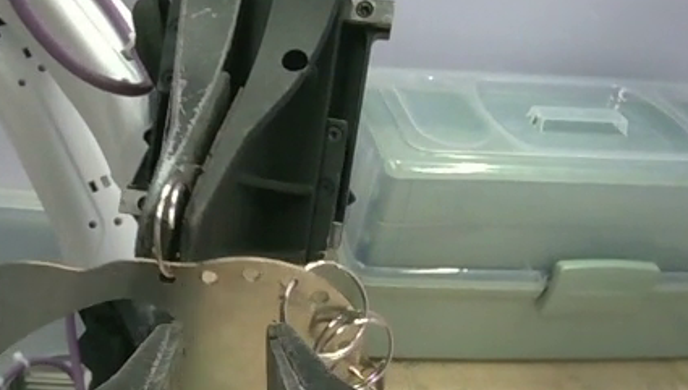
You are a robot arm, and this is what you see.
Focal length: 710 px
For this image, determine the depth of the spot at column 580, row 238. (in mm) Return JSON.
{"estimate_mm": 616}
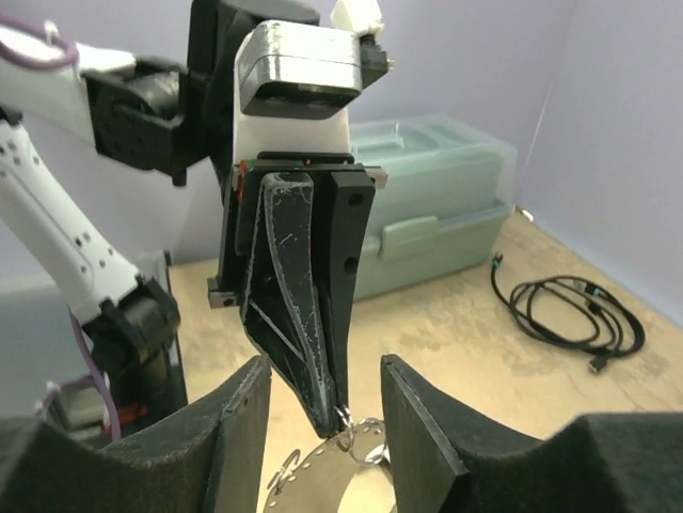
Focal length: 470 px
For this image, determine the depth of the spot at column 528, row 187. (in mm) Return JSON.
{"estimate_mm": 998}
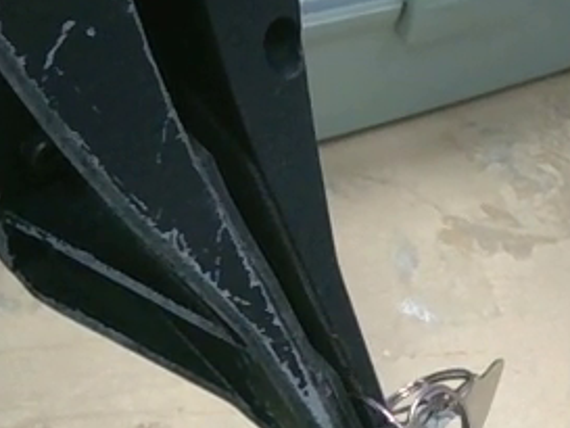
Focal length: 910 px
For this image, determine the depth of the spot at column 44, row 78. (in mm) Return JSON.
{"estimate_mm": 126}
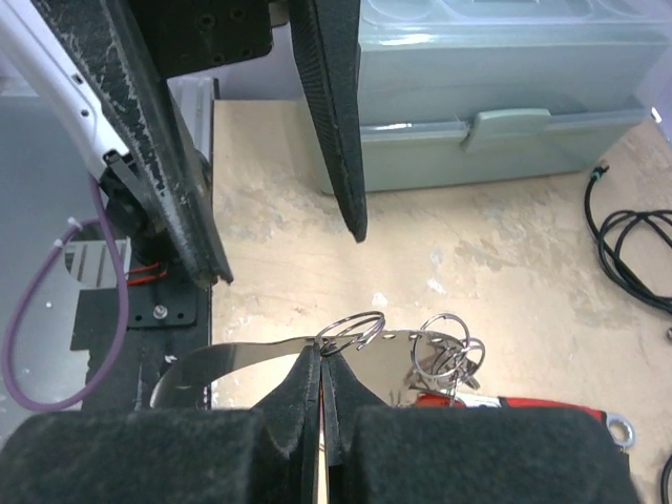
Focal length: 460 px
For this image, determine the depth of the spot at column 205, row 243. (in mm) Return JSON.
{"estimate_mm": 117}
